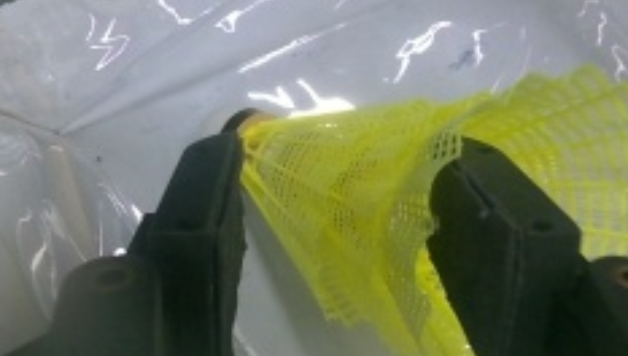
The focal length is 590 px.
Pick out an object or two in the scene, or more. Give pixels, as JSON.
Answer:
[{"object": "shuttlecock", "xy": [580, 155]}]

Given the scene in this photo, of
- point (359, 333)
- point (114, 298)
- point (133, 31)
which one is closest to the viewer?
point (114, 298)

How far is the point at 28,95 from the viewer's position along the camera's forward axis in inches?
8.74

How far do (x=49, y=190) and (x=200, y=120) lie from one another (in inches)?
2.36

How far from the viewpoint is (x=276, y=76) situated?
221 mm

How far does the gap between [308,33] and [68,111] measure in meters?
0.10

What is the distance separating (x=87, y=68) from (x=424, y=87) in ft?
0.43

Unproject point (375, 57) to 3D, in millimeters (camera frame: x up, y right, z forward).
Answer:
(46, 23, 222)

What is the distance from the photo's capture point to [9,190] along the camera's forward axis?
209 mm

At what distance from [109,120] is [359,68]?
9.7cm

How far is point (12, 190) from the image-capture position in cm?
20.9

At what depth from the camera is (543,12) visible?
0.746ft

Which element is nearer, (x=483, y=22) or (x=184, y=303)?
(x=184, y=303)

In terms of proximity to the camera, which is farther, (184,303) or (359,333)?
(359,333)

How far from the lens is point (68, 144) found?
0.21 meters

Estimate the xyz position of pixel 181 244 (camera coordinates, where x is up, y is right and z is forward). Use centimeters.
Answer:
(-0.8, -1.7, 7.5)

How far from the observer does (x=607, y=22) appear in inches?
8.84

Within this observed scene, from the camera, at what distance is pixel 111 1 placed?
0.24m
